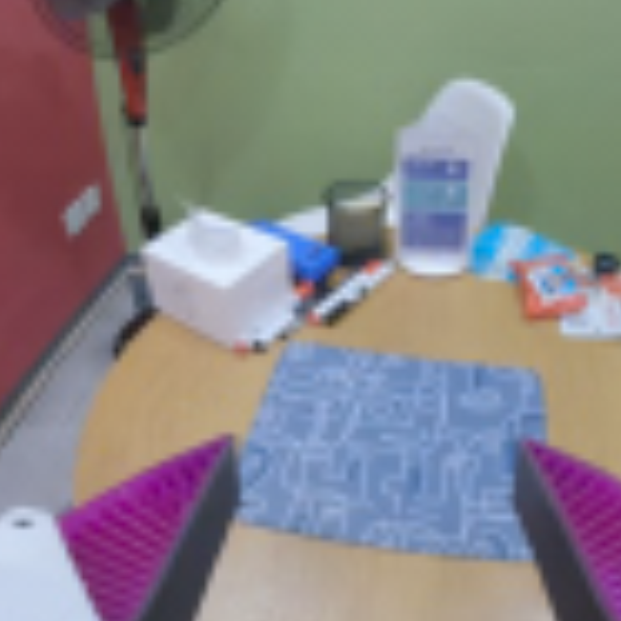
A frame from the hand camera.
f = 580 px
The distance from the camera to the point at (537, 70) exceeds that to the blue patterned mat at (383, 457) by 72.8 cm.
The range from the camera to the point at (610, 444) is 54.8 cm.
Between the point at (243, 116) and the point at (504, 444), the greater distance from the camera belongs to the point at (243, 116).
